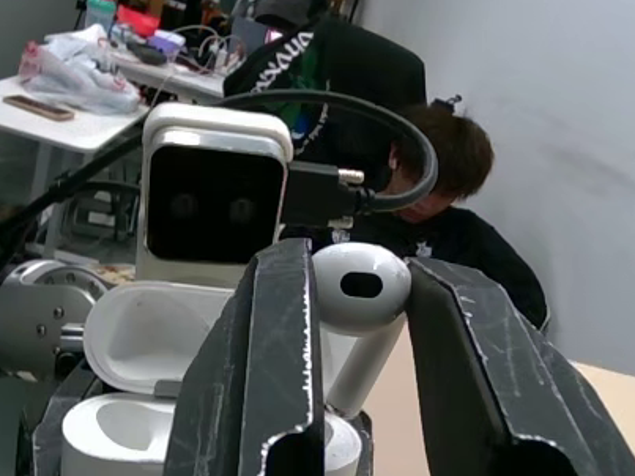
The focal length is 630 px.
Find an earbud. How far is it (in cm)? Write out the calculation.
Location: (364, 282)
Opposite edges: (362, 243), (362, 334)
Size in the image = 334 - 243 = 91 px
True size ~ 1.5 cm
Distance from the camera = focal length * true size / size in the image = 630 * 1.5 / 91 = 10.4 cm
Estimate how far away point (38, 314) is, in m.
0.274
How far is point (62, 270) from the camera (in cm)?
28.1
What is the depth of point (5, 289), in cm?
28.0
